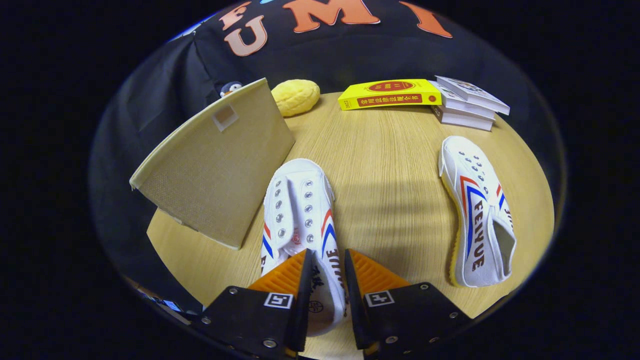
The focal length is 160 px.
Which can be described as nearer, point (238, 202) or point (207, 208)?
point (207, 208)

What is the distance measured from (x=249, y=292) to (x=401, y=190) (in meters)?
0.197

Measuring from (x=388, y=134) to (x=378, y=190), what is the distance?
15.6 centimetres

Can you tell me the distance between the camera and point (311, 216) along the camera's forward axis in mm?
158

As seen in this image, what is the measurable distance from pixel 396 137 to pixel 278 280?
30.3 cm

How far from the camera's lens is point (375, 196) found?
19.7cm

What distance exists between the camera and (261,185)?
23.1 centimetres

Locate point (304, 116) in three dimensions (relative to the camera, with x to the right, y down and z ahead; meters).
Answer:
(-0.061, -0.230, 0.430)

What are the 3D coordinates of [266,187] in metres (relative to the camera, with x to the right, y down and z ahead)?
(-0.092, 0.001, 0.241)

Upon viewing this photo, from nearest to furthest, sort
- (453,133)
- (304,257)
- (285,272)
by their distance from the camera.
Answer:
(285,272) < (304,257) < (453,133)

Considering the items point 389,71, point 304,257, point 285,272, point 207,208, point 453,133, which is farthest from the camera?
point 389,71

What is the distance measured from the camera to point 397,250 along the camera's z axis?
0.143m

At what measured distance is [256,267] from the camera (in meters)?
0.168

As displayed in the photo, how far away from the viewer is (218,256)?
7.40 inches

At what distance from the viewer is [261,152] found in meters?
0.226

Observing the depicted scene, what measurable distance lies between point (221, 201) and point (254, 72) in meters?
0.841

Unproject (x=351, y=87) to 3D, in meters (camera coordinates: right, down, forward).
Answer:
(0.079, -0.348, 0.413)

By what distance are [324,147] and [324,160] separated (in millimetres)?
43

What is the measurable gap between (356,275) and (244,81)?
1030mm

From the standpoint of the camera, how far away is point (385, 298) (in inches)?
2.38

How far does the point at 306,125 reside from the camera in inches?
15.28

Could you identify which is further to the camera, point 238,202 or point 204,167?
point 238,202

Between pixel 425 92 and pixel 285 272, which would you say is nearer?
pixel 285 272
